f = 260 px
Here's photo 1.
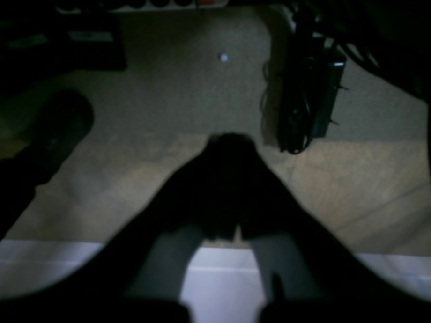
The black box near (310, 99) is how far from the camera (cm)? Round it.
58
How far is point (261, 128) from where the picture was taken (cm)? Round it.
70
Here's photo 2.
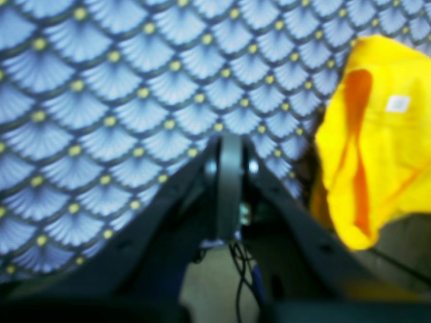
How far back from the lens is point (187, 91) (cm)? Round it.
18
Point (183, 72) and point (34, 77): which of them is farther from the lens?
point (183, 72)
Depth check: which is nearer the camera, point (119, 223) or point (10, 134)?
point (10, 134)
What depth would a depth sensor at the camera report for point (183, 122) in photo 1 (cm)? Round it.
70
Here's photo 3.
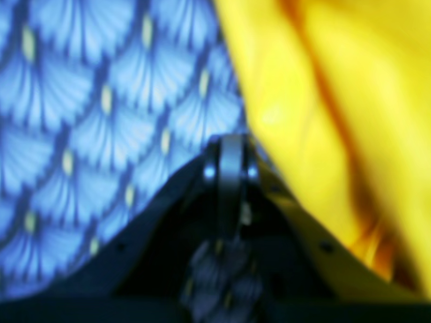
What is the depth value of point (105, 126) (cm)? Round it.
10
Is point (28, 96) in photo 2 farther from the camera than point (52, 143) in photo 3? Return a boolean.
true
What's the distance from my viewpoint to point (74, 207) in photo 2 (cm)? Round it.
17
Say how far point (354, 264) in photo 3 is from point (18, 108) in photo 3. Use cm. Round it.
12
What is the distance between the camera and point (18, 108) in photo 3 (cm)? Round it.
9
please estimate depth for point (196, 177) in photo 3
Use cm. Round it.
10
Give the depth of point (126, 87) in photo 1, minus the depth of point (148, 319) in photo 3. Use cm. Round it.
61
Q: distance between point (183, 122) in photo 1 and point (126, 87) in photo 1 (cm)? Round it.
16
